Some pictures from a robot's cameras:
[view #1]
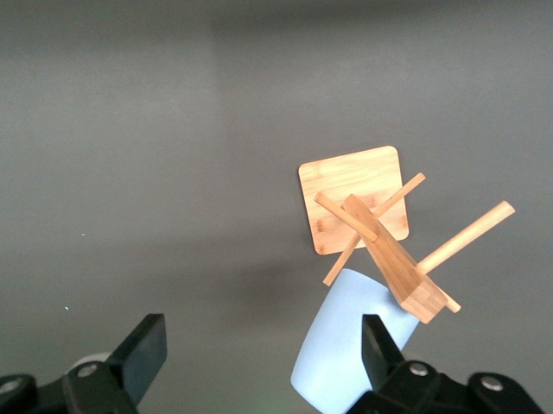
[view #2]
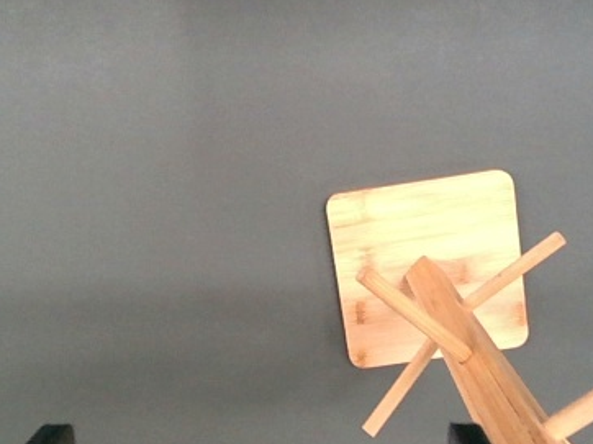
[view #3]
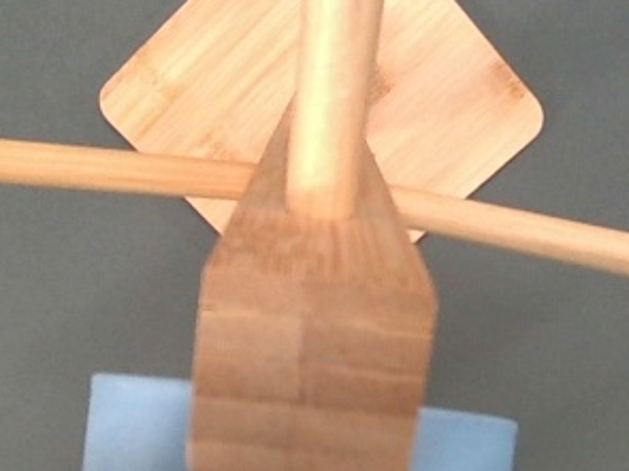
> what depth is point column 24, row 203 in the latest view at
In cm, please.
43.0 cm
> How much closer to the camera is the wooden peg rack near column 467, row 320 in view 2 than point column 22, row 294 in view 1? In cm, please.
24.6 cm
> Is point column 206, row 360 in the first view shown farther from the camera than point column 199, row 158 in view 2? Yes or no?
yes
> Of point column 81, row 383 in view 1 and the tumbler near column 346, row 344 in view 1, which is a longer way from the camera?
the tumbler near column 346, row 344 in view 1
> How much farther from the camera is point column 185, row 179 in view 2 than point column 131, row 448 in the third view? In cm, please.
44.5 cm
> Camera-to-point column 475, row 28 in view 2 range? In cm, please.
53.3 cm
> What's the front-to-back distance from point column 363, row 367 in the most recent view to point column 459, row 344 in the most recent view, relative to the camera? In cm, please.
35.9 cm
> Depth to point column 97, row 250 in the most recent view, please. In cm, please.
43.5 cm
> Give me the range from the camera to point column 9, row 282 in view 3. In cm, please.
43.9 cm
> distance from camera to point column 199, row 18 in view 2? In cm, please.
53.8 cm
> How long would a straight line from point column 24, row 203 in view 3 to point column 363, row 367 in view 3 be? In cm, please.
37.7 cm
